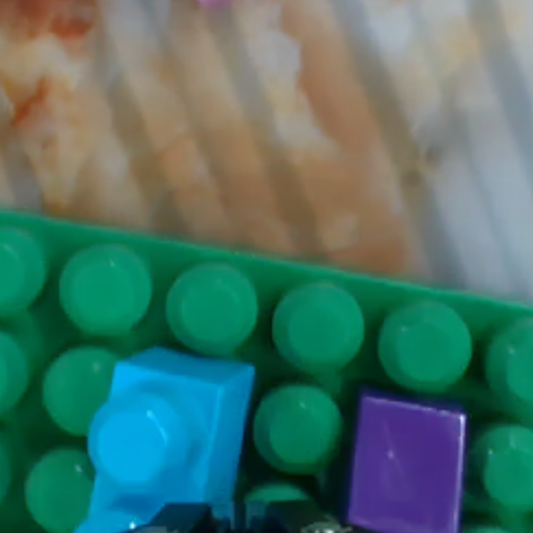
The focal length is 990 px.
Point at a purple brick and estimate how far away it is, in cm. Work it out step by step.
Pixel: (413, 435)
Opposite edges: (354, 467), (461, 478)
Size in the image = √((461 - 354)² + (478 - 467)²) = 108 px
Physical size ≈ 2.7 cm
Depth = focal length · physical size / size in the image = 990 · 2.7 / 108 = 24.8 cm
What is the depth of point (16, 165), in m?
0.33
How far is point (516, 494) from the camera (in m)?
0.26
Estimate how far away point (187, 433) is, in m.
0.23
